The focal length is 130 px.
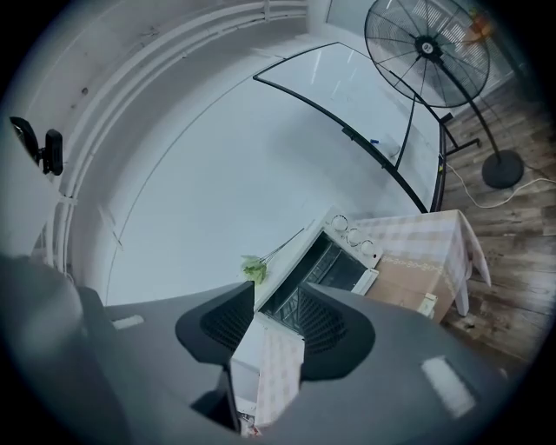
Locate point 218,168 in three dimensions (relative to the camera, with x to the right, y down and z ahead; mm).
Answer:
(-373, -331, 778)

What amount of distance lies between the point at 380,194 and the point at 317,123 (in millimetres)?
674

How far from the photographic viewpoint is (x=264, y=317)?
1.117ft

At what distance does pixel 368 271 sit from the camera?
356mm

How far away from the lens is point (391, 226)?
41.5 centimetres

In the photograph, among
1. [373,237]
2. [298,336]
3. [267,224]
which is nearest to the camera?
[298,336]

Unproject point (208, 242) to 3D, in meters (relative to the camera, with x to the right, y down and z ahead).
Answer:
(-0.415, 0.147, 0.751)

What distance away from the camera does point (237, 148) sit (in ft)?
2.58

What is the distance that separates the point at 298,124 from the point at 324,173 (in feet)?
1.32

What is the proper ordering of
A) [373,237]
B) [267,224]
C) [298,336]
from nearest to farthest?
[298,336] → [373,237] → [267,224]

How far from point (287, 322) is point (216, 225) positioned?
2.081 ft

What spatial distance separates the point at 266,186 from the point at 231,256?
0.47m

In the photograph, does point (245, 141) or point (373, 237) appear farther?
point (245, 141)

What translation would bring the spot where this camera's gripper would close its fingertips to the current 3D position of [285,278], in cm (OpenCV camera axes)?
(3.3, 11.4, 24.2)

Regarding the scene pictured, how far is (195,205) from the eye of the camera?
76.4cm

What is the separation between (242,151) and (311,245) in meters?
0.74

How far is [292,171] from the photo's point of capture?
2.553 ft

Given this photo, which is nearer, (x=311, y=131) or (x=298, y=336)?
(x=298, y=336)

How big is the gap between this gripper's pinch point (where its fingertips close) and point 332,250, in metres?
0.34

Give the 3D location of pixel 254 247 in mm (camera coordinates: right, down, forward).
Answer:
(-129, 165, 750)

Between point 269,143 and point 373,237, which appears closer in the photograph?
point 373,237

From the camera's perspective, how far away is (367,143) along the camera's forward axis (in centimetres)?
47.2

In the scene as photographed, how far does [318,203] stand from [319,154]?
0.34 m

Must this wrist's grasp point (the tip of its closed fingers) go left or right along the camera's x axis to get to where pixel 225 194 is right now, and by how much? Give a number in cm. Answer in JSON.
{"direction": "left", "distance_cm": 30.4}

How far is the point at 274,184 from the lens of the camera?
77.2cm

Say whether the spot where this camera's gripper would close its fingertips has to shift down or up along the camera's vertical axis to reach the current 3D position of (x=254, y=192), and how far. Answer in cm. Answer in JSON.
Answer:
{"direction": "up", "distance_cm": 21.3}

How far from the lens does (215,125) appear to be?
31.50 inches
